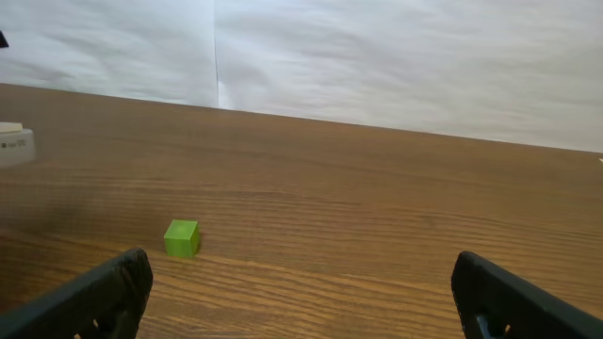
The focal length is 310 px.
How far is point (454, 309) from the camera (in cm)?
28.8
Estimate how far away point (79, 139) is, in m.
0.494
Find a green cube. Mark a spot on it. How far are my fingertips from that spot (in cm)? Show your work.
Where the fingertips would meet: at (301, 267), depth ≈ 9.9 cm
Green cube: at (181, 236), depth ≈ 30.7 cm
Forward = object depth − fingertip depth = 30.7 − 9.9 = 20.8 cm
Right of the fingertips ≈ -11.9 cm
Down from the fingertips ≈ 3.3 cm
Straight-line distance = √(forward² + right² + down²) = √(20.8² + (-11.9)² + 3.3²) = 24.2 cm
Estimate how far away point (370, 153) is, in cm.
53.1
